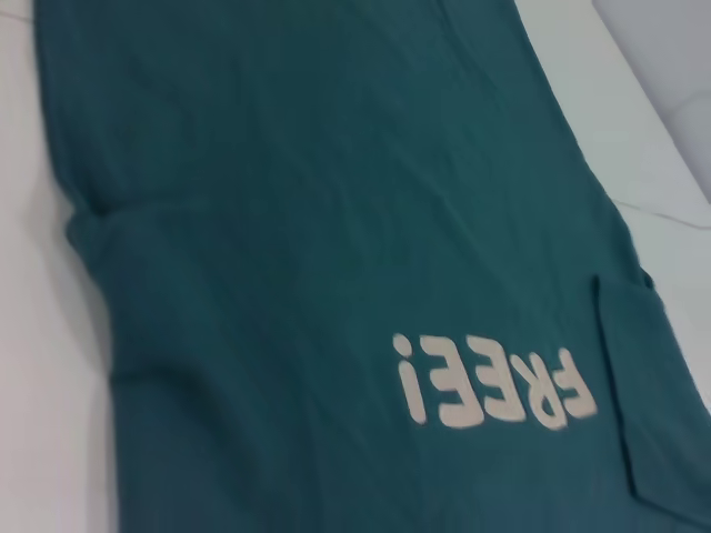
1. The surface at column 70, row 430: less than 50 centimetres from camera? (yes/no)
Yes
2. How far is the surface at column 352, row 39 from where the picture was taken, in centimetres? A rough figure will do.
52 centimetres
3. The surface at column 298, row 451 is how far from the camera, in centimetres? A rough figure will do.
29 centimetres
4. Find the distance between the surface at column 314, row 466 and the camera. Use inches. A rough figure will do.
11 inches
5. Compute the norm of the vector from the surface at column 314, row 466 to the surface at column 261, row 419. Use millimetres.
33 millimetres
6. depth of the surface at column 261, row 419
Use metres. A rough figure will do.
0.28 metres
